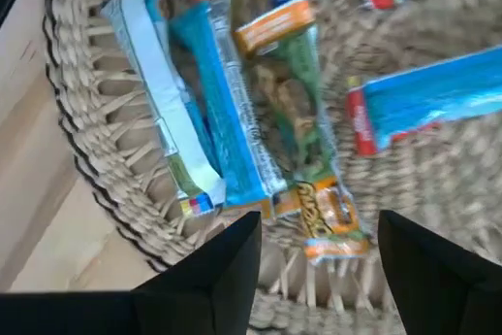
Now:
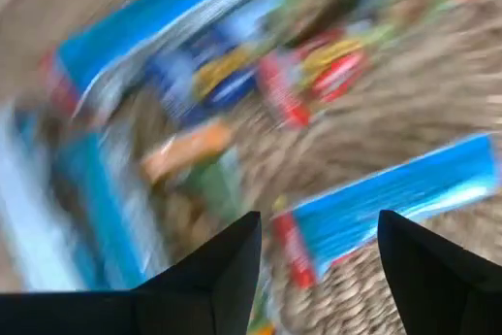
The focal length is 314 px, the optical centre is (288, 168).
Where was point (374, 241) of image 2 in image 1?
[437, 127]
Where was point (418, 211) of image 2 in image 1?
[487, 100]
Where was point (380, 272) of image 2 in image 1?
[438, 157]
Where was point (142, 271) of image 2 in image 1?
[237, 121]
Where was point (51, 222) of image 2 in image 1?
[172, 77]
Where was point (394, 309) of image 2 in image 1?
[444, 192]
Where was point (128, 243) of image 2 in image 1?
[227, 98]
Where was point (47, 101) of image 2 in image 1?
out of view
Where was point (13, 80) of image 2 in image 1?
out of view
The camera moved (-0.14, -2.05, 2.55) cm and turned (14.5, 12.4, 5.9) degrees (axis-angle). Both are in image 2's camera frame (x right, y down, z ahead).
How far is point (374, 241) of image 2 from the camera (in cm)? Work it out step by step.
Same point in image 1: (437, 127)
Lens distortion: small
Without the rotation = (437, 127) rotated by (-14.5, -12.4, -5.9) degrees = (359, 196)
Shift in y = 196 - 241 = -45 px
Pixels from centre = 196 - 168 = 28 px
Depth = (focal length × move down - pixels from centre × move ahead) / shift = (314 × (-2.05) - 28 × 2.55) / (-45) = (-643.7 - 71.4) / (-45) = -715.1 / (-45) = 15.9 cm
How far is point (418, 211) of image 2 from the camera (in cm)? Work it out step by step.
Same point in image 1: (487, 100)
Lens distortion: small
Without the rotation = (487, 100) rotated by (-14.5, -12.4, -5.9) degrees = (395, 169)
Shift in y = 169 - 211 = -42 px
Pixels from centre = 169 - 168 = 1 px
Depth = (focal length × move down - pixels from centre × move ahead) / shift = (314 × (-2.05) - 1 × 2.55) / (-42) = (-643.7 - 2.55) / (-42) = -646.25 / (-42) = 15.4 cm
